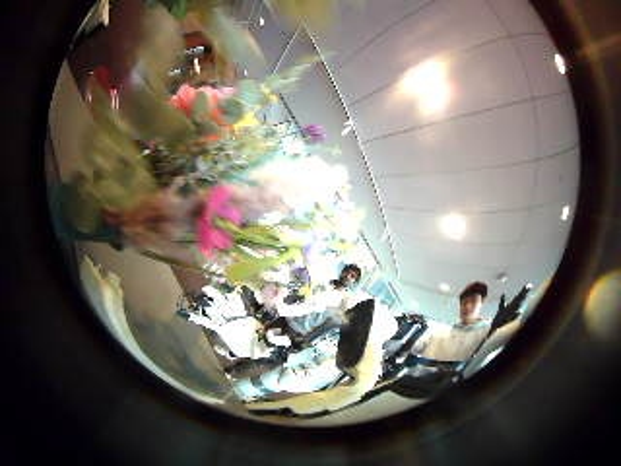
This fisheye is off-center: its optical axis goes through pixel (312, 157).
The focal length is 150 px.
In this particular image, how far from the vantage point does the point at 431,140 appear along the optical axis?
126.0 cm

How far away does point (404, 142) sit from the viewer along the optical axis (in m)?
1.548
